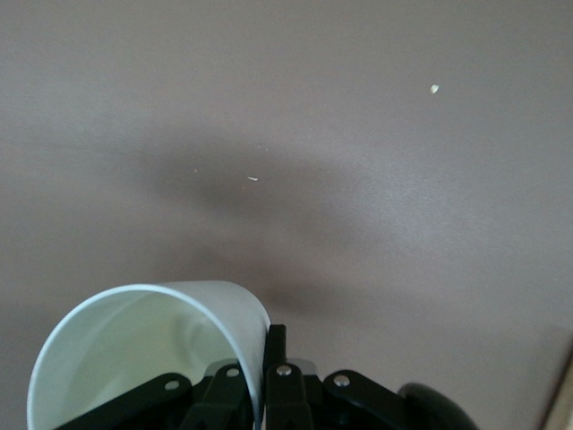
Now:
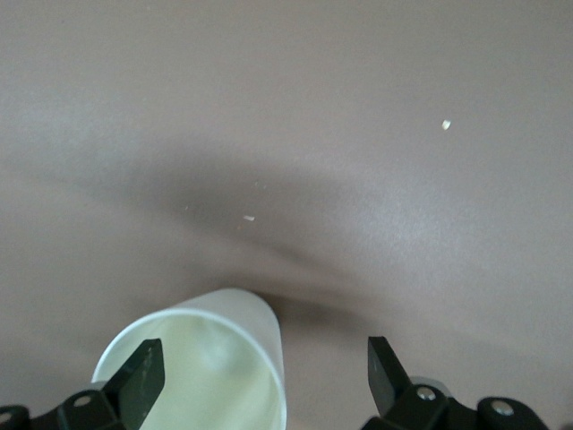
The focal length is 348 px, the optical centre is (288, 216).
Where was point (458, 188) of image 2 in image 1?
[445, 148]
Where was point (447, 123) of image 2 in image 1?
[435, 87]
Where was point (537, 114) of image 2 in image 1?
[519, 77]
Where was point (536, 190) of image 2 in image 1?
[517, 149]
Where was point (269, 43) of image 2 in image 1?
[269, 15]
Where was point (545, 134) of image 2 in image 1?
[526, 97]
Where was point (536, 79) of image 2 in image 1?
[519, 44]
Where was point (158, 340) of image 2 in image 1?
on the gripper
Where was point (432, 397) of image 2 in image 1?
on the gripper
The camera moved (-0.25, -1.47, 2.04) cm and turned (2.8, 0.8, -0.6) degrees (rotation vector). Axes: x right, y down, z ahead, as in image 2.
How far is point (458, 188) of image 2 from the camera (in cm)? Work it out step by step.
Same point in image 1: (445, 148)
Lens distortion: small
Without the rotation = (445, 148) rotated by (-2.8, -0.8, 0.6) degrees = (439, 167)
Shift in y = 167 - 188 = -21 px
Pixels from centre = 167 - 216 = -49 px
Depth = (focal length × move down - pixels from centre × move ahead) / shift = (348 × (-1.47) - (-49) × 2.04) / (-21) = (-511.56 - (-99.96)) / (-21) = -411.6 / (-21) = 19.6 cm
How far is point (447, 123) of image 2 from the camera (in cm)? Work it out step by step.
Same point in image 1: (435, 87)
Lens distortion: small
Without the rotation = (435, 87) rotated by (-2.8, -0.8, 0.6) degrees = (428, 108)
Shift in x = 428 - 447 = -19 px
Pixels from centre = 428 - 288 = 140 px
Depth = (focal length × move right - pixels from centre × move ahead) / shift = (348 × (-0.25) - 140 × 2.04) / (-19) = (-87 - 285.6) / (-19) = -372.6 / (-19) = 19.6 cm
